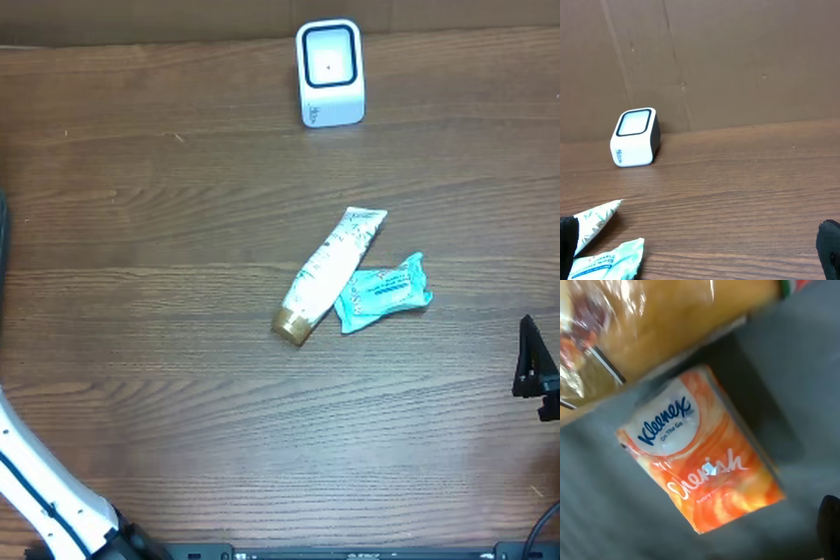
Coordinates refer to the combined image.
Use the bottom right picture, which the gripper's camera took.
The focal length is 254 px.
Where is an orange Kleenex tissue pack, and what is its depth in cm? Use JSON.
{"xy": [698, 463], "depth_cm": 12.0}
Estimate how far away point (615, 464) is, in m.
0.162
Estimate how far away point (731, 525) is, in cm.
16.5
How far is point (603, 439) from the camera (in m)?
0.156
